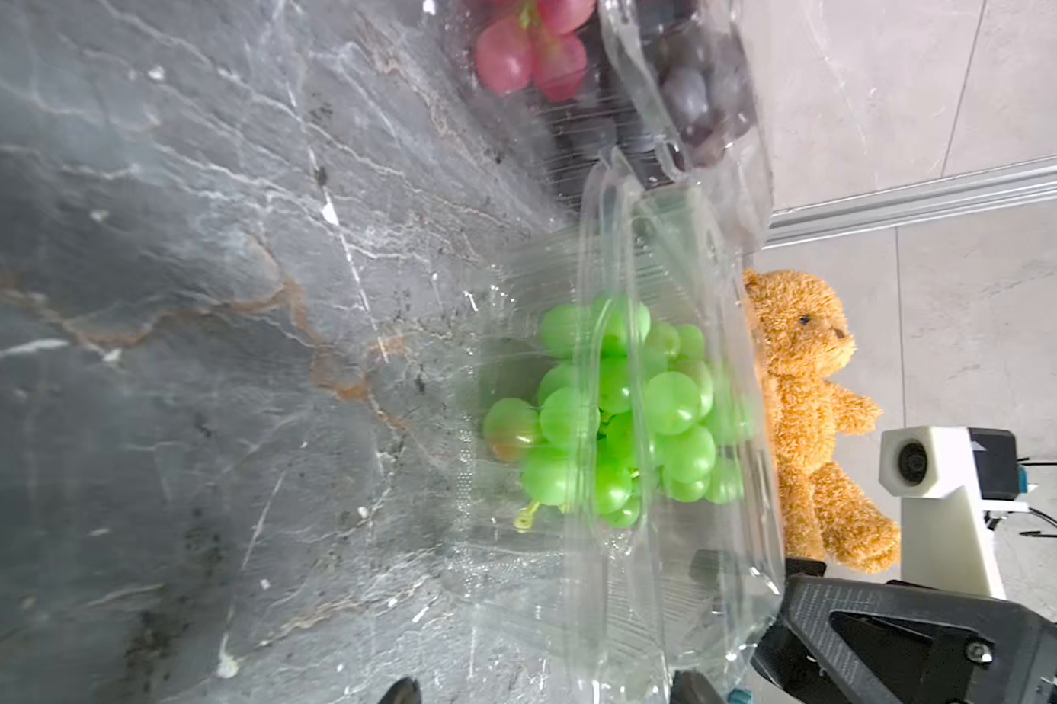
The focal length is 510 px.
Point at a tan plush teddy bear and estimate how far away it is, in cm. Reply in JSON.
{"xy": [833, 517], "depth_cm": 52.0}
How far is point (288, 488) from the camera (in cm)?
11.1
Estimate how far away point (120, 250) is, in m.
0.086
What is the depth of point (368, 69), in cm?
13.2
